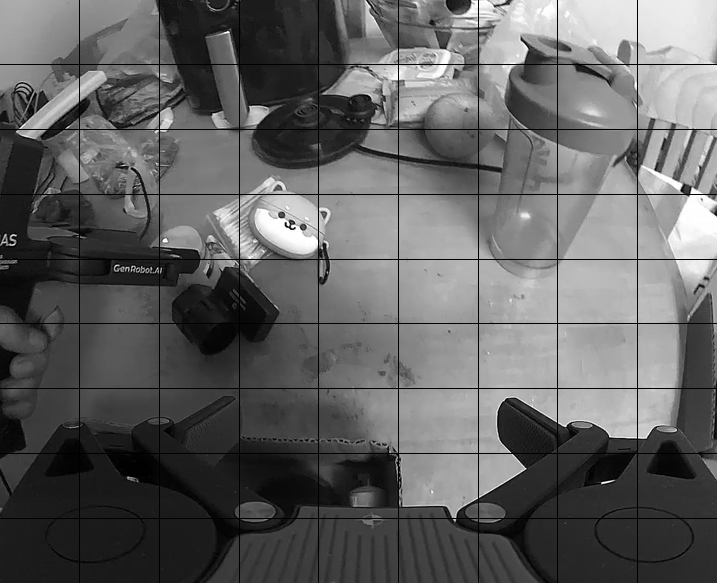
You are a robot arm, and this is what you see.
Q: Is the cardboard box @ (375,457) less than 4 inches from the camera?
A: No
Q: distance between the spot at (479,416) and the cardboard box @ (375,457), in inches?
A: 4.0
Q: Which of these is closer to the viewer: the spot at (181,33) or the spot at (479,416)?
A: spot at (479,416)
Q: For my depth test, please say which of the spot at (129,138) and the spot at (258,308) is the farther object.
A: spot at (129,138)
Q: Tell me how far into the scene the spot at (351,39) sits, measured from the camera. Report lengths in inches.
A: 25.7
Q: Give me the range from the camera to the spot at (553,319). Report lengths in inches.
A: 12.0
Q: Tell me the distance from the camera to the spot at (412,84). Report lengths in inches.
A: 17.5
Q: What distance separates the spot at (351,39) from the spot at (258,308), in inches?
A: 24.1
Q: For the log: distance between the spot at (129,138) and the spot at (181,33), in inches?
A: 6.6
